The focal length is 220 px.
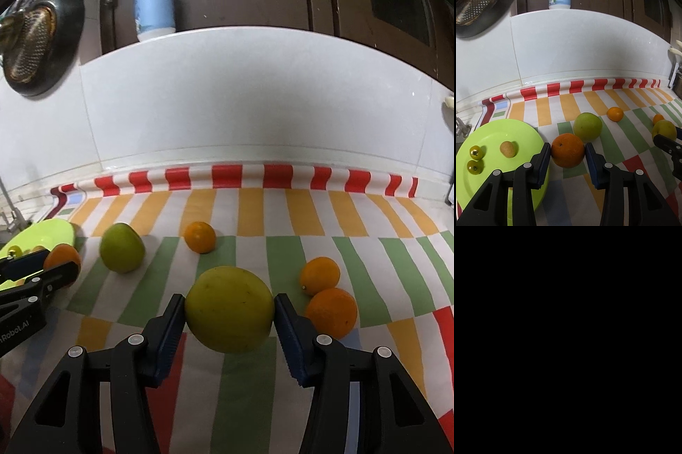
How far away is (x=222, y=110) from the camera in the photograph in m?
0.28

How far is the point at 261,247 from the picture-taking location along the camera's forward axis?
222 mm

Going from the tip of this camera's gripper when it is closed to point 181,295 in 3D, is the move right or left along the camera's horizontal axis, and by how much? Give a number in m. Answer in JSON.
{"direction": "left", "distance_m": 0.028}

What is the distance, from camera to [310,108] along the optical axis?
0.26 meters

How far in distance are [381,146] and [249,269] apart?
30.7cm

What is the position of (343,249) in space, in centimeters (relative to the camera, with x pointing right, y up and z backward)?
(12.9, -2.4, -21.2)

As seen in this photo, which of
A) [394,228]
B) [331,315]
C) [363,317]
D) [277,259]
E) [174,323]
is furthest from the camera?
[394,228]

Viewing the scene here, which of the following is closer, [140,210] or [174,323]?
[174,323]

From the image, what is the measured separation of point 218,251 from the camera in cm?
22.2

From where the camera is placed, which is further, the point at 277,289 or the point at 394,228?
the point at 394,228

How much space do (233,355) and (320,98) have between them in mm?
327

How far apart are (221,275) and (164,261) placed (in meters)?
0.12

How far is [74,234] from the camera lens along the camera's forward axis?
26.6 cm

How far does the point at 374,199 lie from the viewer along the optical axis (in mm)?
291

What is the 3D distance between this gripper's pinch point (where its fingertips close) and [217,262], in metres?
0.09

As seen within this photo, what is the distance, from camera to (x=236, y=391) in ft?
0.37

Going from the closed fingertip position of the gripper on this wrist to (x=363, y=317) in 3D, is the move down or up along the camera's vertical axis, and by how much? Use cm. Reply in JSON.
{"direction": "down", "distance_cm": 3.2}

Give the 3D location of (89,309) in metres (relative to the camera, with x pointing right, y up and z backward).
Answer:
(-0.135, -0.078, -0.168)

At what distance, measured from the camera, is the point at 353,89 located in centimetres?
22.8

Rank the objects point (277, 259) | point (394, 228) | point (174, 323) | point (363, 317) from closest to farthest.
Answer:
1. point (174, 323)
2. point (363, 317)
3. point (277, 259)
4. point (394, 228)

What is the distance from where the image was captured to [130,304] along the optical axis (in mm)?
174

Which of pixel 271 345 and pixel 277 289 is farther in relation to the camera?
pixel 277 289

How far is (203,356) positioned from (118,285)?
0.11 meters

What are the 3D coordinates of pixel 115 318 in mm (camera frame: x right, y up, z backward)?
(-100, -80, -162)

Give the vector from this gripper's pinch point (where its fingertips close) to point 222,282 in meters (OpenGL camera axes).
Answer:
(-0.005, 0.017, 0.023)

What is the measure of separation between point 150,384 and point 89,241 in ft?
0.82

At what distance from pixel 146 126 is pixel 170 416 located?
352mm
